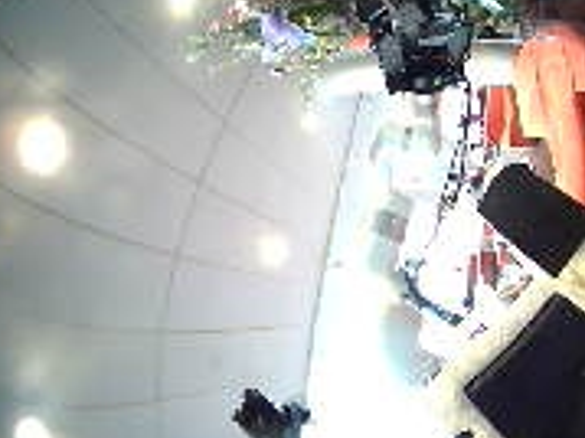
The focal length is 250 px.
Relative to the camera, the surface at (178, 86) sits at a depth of 164cm.
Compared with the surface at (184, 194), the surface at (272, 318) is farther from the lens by 85cm.
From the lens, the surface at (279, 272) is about 278cm away.
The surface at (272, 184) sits 263cm from the camera.
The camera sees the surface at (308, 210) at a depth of 322cm.
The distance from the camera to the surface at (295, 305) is 302cm.
